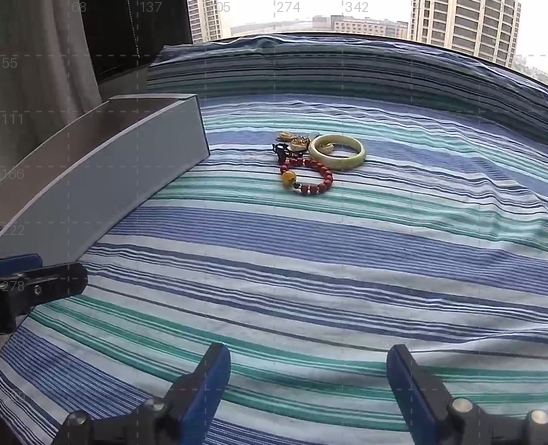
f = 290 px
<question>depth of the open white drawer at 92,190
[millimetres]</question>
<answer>290</answer>
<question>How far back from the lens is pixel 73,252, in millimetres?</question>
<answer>290</answer>
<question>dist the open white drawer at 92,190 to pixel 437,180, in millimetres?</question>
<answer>426</answer>
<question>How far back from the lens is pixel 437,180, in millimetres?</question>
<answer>330</answer>
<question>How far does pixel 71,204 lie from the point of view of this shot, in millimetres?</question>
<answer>272</answer>
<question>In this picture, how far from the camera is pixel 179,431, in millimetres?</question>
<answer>62</answer>
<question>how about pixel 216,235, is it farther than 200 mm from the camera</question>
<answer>yes</answer>
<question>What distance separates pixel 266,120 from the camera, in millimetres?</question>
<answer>503</answer>
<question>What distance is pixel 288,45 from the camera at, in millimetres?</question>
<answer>576</answer>
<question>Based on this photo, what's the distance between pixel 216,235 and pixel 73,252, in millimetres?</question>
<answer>190</answer>
